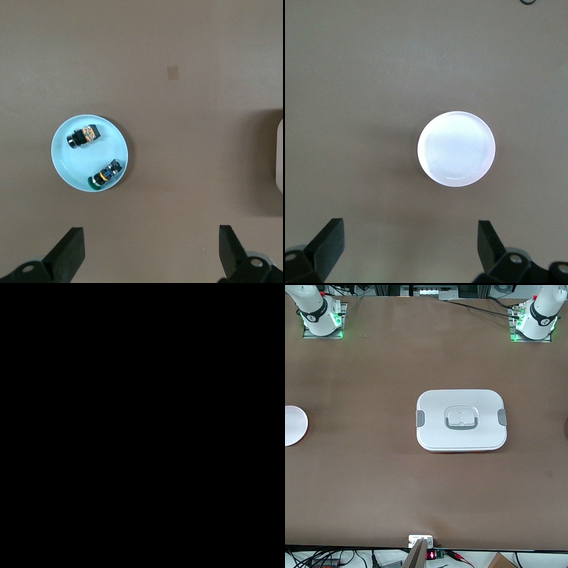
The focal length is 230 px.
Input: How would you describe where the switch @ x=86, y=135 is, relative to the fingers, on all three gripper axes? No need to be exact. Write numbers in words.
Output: Left by eighteen centimetres, up by five centimetres, forward by thirty-six centimetres.
